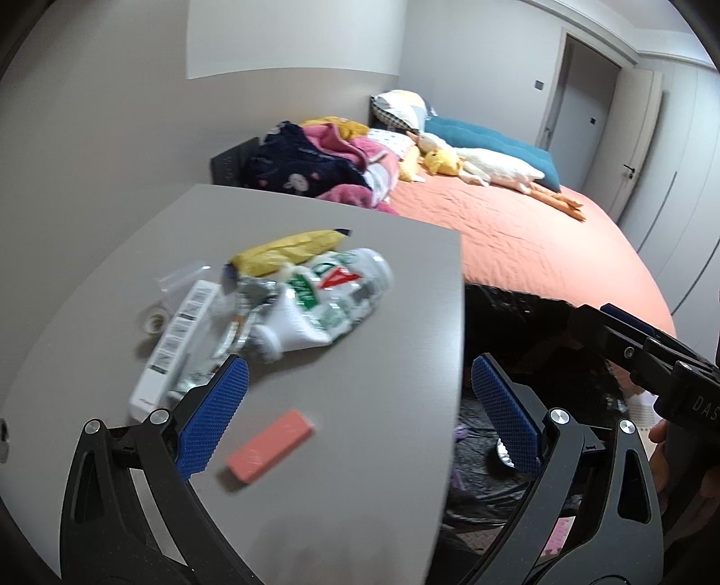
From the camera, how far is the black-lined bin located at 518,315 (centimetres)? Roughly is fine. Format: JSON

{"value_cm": 46}

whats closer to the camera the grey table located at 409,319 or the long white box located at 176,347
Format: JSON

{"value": "long white box"}

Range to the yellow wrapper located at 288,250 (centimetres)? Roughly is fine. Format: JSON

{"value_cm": 31}

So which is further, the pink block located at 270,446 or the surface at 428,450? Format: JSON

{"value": "surface at 428,450"}

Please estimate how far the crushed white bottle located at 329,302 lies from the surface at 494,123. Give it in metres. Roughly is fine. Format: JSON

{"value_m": 2.96}

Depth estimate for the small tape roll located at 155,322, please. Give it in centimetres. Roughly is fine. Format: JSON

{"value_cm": 21}

